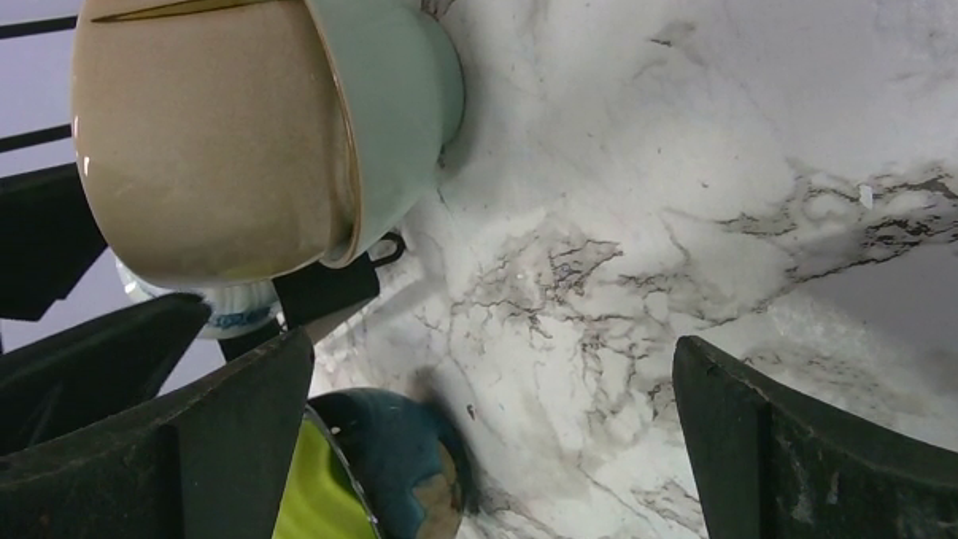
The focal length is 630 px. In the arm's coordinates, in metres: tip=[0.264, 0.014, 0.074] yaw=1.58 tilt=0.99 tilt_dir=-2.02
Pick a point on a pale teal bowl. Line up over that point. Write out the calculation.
Pale teal bowl: at (397, 70)
Where the gripper would land: (670, 269)
Error right in the picture ≈ -0.088 m
Error up in the picture ≈ 0.050 m
Picture right, in the arm's axes = (cos(yaw), sin(yaw)) = (cos(1.58), sin(1.58)) = (-0.009, 1.000)
Picture up, in the arm's axes = (-sin(yaw), cos(yaw)) = (-1.000, -0.009)
Move = error right * picture right + error up * picture up = -0.088 * (-0.009, 1.000) + 0.050 * (-1.000, -0.009) = (-0.049, -0.088) m
Target = tip + move = (0.264, 0.014) + (-0.049, -0.088) = (0.215, -0.074) m
Distance to move = sqrt((-0.049)^2 + (-0.088)^2) = 0.101 m
Lined up to begin with (within 0.02 m)? 0.101 >= 0.02, so no
